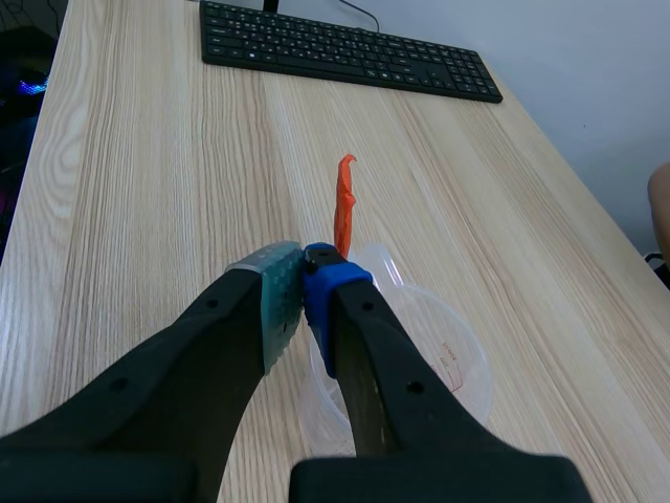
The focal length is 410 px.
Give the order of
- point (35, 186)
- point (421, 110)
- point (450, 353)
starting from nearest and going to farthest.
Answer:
point (450, 353), point (35, 186), point (421, 110)

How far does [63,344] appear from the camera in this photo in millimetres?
240

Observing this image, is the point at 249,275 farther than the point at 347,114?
No

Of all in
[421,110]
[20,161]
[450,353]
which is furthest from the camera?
[20,161]

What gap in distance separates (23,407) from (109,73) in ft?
1.051

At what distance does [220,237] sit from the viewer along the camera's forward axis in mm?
317

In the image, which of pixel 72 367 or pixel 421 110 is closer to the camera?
pixel 72 367

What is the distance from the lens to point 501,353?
324 mm

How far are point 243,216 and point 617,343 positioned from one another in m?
0.350

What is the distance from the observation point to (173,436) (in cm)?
7.1

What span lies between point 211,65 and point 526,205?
15.10 inches

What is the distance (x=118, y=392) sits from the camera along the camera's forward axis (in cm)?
6.3

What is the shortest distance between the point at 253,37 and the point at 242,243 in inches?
11.77

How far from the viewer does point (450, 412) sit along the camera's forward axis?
61mm

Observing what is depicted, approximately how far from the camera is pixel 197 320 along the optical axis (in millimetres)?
82

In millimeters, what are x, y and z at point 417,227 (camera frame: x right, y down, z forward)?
(71, -20, 385)

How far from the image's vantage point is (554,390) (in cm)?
31.6

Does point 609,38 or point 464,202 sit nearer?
point 464,202

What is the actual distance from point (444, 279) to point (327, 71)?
29.7cm

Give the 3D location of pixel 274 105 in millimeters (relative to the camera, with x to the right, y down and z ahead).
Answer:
(-72, -155, 439)

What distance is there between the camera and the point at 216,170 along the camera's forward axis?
36.0 centimetres

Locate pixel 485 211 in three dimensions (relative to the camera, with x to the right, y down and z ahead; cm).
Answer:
(15.1, -4.0, 43.1)

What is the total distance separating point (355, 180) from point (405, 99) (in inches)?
7.35
